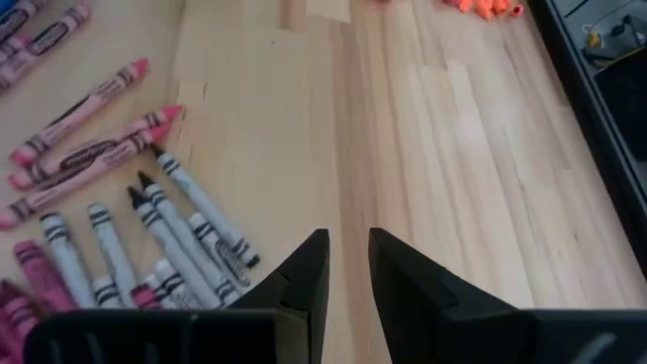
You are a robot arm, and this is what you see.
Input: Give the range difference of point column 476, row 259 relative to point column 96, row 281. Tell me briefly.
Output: Around 0.079 metres deeper.
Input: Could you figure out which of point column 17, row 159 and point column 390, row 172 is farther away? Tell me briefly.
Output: I think point column 390, row 172.
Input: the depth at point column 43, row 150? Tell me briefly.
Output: That's 0.168 metres.
